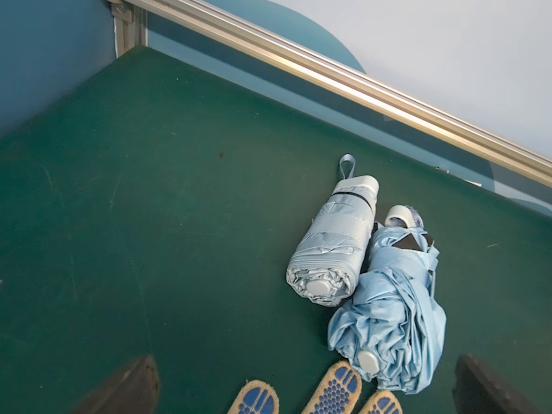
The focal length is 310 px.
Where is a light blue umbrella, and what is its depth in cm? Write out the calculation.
Pixel: (387, 328)
Opposite edges: (359, 280), (445, 324)
Size in the image = √((445 − 359)² + (324 − 280)²) = 97 px
Actual size ≈ 7.4 cm
Depth = focal length × actual size ÷ size in the image = 310 × 7.4 ÷ 97 = 23.6 cm
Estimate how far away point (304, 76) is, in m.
0.436
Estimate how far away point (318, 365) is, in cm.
25.4
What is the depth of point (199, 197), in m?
0.320
